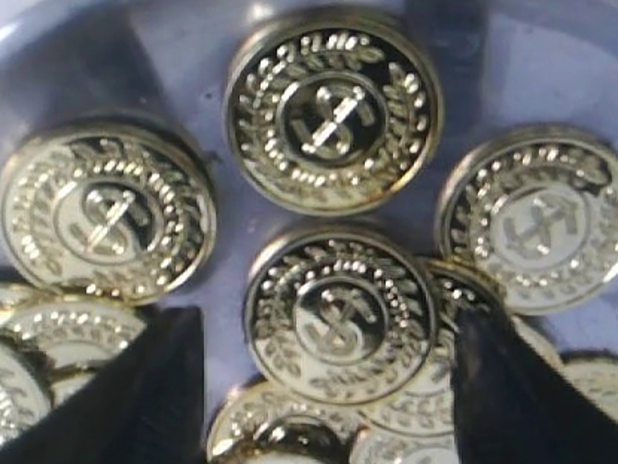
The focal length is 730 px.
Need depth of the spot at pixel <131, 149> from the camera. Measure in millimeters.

approximately 116mm

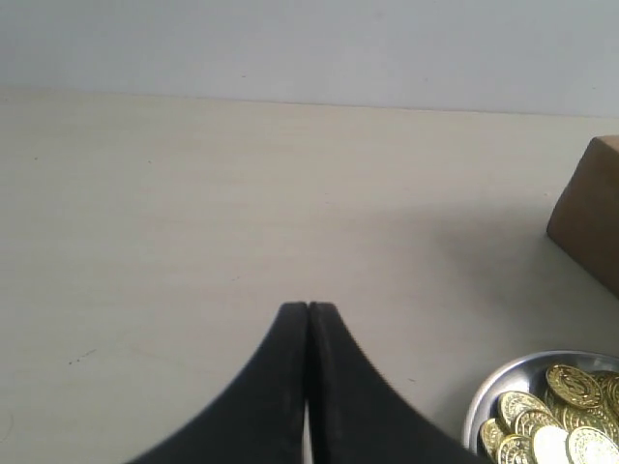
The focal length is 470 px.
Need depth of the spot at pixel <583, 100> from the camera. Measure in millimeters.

approximately 704mm

